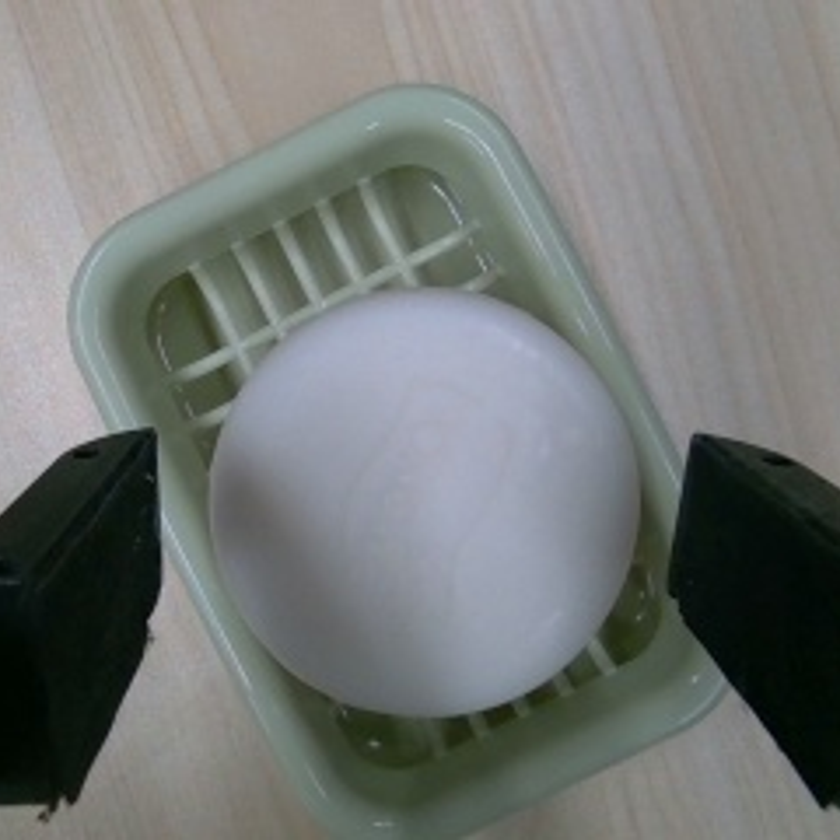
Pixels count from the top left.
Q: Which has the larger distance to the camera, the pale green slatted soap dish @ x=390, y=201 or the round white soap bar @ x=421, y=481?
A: The pale green slatted soap dish.
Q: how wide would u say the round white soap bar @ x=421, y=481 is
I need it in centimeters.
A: 6.2 centimeters.
